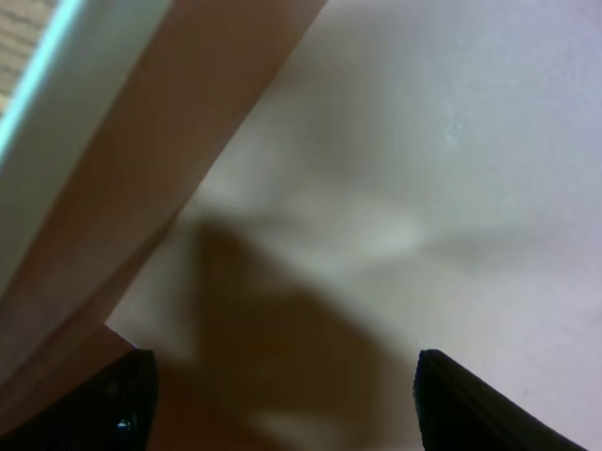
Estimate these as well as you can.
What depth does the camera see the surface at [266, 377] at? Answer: about 0.149 m
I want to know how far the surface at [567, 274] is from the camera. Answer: about 0.129 m
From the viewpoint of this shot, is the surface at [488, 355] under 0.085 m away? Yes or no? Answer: no
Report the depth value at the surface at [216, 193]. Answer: about 0.132 m
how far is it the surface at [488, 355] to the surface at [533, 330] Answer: about 0.016 m
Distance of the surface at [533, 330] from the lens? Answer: about 0.135 m
